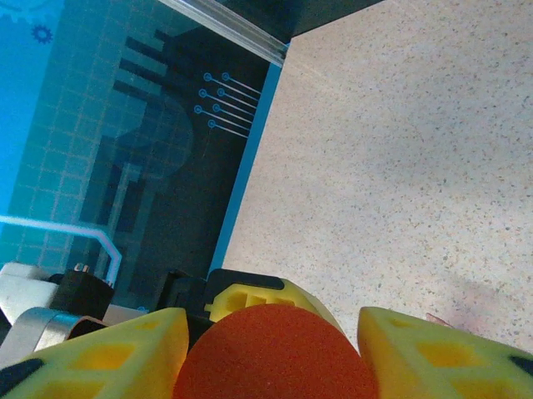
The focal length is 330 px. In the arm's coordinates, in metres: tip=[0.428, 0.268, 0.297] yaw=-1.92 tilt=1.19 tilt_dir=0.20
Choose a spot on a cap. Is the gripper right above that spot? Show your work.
Cap: pixel (271, 353)
Spot straight below the gripper: (272, 323)
Gap right in the image ≈ 0.013 m
Gap up in the image ≈ -0.008 m
Image right, in the arm's axes = (cos(yaw), sin(yaw)) = (cos(-1.92), sin(-1.92)) = (-0.342, -0.940)
Image up, in the arm's axes = (-sin(yaw), cos(yaw)) = (0.940, -0.342)
Move = gap right · image right + gap up · image up = 0.013 · (-0.342, -0.940) + (-0.008) · (0.940, -0.342) = (-0.012, -0.009) m
Target = tip + move = (0.428, 0.268) + (-0.012, -0.009) = (0.416, 0.259) m
Length of the move = √((-0.012)² + (-0.009)²) = 0.015 m
Lined up (within 0.02 m)? 0.015 < 0.02, so yes
